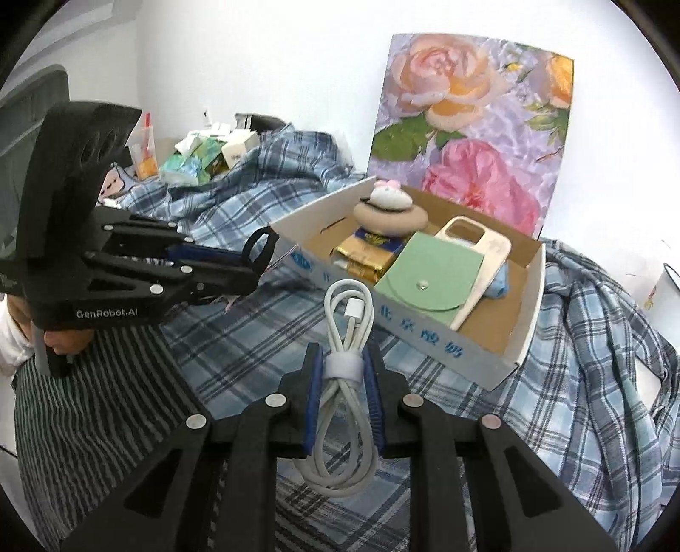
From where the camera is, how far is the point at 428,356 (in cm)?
18.0

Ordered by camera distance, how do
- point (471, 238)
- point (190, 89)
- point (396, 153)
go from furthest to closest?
point (190, 89)
point (396, 153)
point (471, 238)

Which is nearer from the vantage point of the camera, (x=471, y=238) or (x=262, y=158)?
(x=471, y=238)

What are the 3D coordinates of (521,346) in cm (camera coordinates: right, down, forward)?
(11.9, 4.1, 13.7)

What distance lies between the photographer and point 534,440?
0.381 ft

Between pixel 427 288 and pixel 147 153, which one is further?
pixel 147 153

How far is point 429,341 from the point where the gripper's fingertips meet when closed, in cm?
7.3

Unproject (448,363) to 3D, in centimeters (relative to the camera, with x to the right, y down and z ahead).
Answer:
(7.7, 5.7, 16.7)

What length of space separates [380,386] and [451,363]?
0.103 metres

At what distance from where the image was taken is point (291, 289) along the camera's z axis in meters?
0.238

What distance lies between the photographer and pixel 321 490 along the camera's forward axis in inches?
3.16

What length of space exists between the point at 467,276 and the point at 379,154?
0.291m

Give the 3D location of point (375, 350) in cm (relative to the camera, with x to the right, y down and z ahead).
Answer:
(1.6, 3.0, 11.3)

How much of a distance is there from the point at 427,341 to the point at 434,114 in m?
0.326

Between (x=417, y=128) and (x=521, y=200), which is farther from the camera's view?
(x=417, y=128)

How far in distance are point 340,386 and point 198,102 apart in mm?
1246

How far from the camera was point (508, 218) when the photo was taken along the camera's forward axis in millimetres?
285

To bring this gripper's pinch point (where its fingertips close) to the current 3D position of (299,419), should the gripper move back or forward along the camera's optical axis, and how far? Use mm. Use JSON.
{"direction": "back", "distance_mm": 58}

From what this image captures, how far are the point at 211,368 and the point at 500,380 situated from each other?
20.4cm

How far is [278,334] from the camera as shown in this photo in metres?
0.199

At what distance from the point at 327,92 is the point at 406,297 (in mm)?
495

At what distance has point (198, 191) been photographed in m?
0.387

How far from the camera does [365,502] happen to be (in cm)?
10.5

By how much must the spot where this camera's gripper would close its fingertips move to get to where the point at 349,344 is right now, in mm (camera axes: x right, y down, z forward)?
(4, -7, -4)

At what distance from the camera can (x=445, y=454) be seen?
0.052m

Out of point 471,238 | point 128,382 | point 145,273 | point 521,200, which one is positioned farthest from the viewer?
point 521,200

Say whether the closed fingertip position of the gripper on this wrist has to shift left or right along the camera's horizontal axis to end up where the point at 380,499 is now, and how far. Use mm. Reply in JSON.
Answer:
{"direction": "right", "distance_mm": 22}
